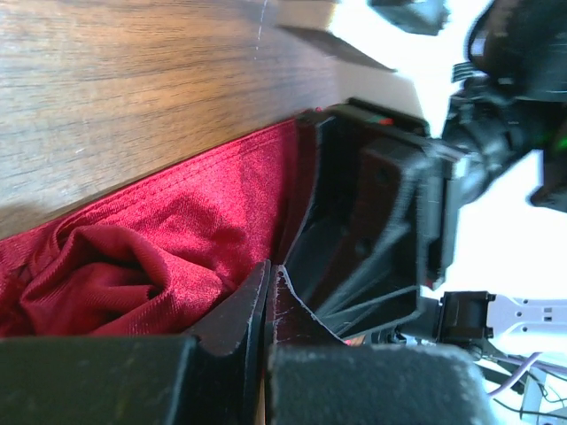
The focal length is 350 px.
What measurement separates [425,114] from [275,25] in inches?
3.69

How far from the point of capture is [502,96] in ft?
0.579

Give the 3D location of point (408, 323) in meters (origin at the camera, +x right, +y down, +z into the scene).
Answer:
(0.175, 0.158, 0.502)

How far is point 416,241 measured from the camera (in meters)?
0.151

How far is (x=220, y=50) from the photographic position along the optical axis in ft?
0.480

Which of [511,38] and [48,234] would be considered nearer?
[48,234]

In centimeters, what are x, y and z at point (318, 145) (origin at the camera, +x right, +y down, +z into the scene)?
(1.4, -3.3, 16.5)

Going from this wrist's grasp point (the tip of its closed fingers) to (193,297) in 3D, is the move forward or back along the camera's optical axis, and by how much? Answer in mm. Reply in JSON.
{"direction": "back", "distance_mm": 31}

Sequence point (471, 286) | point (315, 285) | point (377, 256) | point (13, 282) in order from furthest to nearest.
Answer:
point (471, 286), point (315, 285), point (377, 256), point (13, 282)

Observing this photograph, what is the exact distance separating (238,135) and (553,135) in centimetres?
17.2

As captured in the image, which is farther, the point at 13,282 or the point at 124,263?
the point at 124,263

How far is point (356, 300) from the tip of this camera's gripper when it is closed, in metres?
0.050

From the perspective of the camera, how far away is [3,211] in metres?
0.085

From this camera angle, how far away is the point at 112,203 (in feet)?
0.362

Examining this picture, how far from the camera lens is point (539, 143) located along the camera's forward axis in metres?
0.187

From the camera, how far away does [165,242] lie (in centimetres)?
13.1

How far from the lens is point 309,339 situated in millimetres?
75

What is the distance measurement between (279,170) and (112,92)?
0.346ft

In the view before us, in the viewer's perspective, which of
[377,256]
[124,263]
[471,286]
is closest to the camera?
[124,263]

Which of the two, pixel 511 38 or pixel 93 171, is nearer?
pixel 93 171

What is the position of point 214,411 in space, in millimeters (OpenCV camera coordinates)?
(-11, 29, 51)

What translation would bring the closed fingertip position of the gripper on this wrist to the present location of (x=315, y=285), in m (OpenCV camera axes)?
(0.021, 0.011, 0.024)

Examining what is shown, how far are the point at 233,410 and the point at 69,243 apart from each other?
7.2 cm

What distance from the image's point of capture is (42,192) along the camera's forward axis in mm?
92

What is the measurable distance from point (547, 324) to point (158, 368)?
0.472 meters

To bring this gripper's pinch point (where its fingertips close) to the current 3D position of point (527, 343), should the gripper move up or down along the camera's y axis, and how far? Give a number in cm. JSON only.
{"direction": "down", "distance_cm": 12.6}

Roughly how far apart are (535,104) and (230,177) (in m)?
0.164
